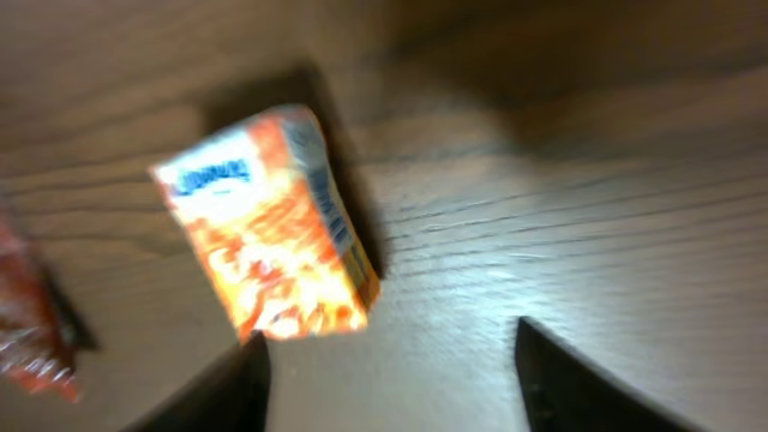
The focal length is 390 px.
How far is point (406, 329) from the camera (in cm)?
15.3
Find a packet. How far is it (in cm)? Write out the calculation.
Location: (249, 186)
Endpoints: (225, 130), (327, 333)
Span in pixels = √((327 - 225)² + (333 - 130)²) = 227 px
Physical span ≈ 6.8 cm
Distance = focal length × physical span / span in pixels = 390 × 6.8 / 227 = 11.7 cm
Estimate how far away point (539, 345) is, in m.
0.081
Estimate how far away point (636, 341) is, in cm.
12.8
